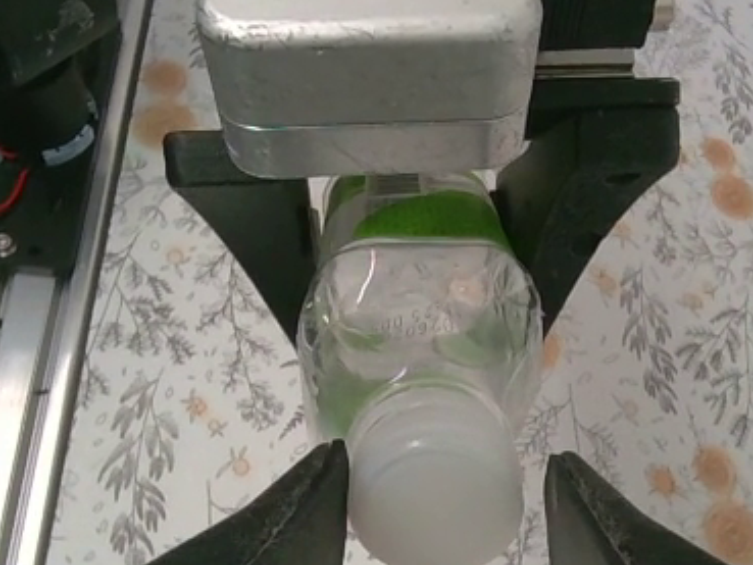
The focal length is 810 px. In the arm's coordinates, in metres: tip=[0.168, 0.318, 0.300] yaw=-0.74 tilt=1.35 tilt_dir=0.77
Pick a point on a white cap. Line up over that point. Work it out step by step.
White cap: pixel (433, 496)
Where the gripper would land: (445, 467)
Offset right in the image ≈ -0.002 m
Offset up in the image ≈ -0.006 m
Image right, in the arm's axes = (cos(yaw), sin(yaw)) = (cos(-0.74), sin(-0.74)) = (0.738, -0.674)
Image up, in the arm's axes = (-sin(yaw), cos(yaw)) = (0.674, 0.738)
Move = offset right * image right + offset up * image up = -0.002 * (0.738, -0.674) + (-0.006) * (0.674, 0.738) = (-0.006, -0.003) m
Goal = tip + move = (0.168, 0.318) + (-0.006, -0.003) = (0.162, 0.315) m
Distance to move = sqrt((-0.006)^2 + (-0.003)^2) = 0.007 m
Lined up already (within 0.02 m)? 0.007 < 0.02, so yes
